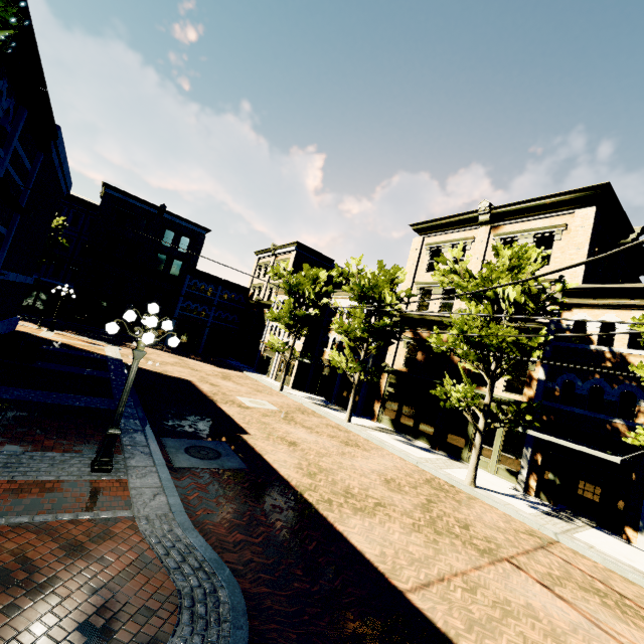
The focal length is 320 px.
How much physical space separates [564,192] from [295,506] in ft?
63.8

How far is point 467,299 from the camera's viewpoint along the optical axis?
1429 cm

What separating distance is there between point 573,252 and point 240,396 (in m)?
19.5

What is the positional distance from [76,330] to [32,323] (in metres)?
3.48

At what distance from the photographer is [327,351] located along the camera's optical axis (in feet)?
93.9

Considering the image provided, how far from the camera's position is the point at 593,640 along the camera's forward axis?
5930 mm

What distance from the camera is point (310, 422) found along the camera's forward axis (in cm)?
1783

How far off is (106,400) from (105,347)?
1440 centimetres

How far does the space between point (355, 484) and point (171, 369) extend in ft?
55.5

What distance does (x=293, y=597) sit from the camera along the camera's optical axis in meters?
5.00

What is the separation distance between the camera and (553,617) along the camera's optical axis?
6.30 metres

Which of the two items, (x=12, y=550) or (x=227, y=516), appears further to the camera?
(x=227, y=516)

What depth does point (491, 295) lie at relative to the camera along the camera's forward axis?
43.6 ft

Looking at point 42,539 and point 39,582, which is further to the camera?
point 42,539

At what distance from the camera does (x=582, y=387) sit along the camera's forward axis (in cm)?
1389

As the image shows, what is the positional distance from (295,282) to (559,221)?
1701 cm

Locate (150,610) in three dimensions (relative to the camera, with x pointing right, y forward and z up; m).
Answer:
(-2.20, 4.12, -3.69)

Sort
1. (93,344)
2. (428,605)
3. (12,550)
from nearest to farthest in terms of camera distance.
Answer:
(12,550) < (428,605) < (93,344)

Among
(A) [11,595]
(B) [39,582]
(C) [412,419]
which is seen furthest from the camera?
(C) [412,419]

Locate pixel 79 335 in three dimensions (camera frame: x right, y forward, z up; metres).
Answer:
(-20.36, 27.09, -1.14)

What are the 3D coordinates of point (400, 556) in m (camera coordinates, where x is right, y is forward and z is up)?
(1.70, 6.92, -5.05)

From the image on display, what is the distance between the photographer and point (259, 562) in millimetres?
5551

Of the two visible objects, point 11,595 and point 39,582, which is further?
point 39,582
